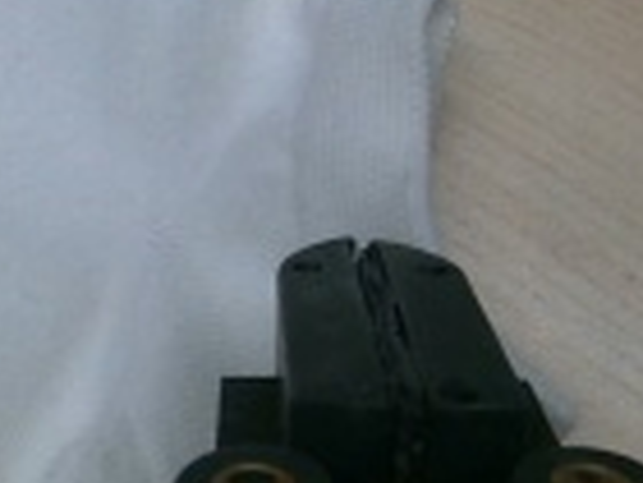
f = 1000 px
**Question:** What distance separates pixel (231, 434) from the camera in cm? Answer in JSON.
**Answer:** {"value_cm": 8.0}

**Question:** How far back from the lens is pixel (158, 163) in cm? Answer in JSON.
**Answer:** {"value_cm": 10.8}

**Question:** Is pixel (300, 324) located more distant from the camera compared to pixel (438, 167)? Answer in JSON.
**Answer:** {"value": false}

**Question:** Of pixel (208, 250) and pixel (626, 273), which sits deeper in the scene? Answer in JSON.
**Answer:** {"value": "pixel (626, 273)"}

